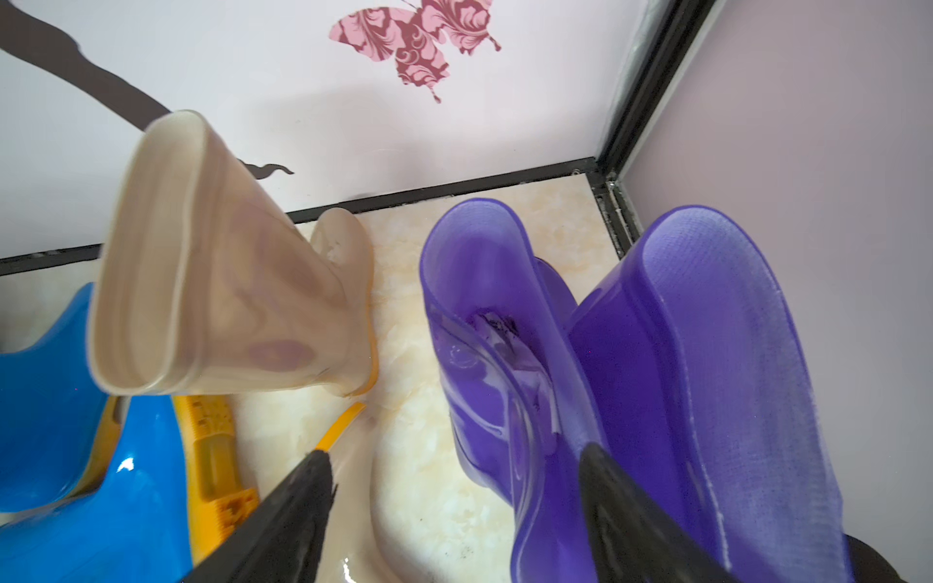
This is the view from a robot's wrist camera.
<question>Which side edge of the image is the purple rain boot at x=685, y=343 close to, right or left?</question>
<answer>right</answer>
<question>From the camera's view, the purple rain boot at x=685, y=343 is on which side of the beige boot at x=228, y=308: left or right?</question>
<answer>right</answer>
